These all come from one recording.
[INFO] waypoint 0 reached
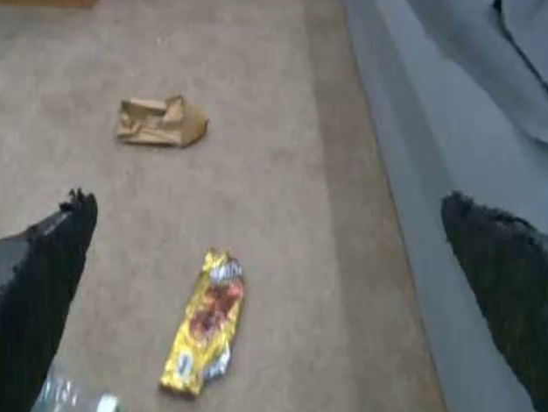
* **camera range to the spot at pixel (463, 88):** 495 mm.
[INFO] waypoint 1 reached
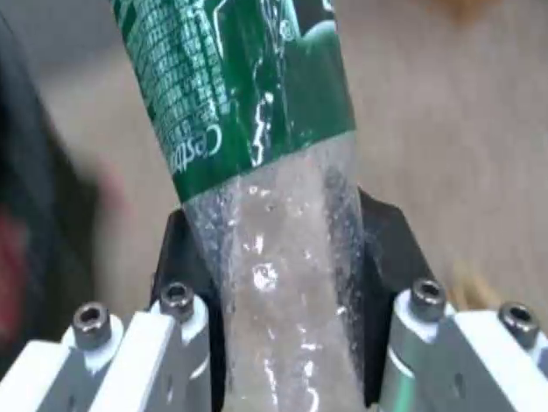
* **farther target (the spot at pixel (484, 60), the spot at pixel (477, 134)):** The spot at pixel (484, 60).
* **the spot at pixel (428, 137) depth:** 826 mm.
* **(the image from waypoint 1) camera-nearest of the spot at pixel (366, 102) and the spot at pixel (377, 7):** The spot at pixel (366, 102).
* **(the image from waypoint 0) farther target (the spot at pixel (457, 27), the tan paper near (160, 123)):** The tan paper near (160, 123).
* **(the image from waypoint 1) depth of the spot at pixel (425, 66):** 951 mm.
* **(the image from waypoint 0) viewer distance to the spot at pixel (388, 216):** 777 mm.
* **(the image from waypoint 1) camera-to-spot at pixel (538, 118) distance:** 888 mm.
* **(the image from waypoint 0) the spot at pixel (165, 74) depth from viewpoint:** 1058 mm.
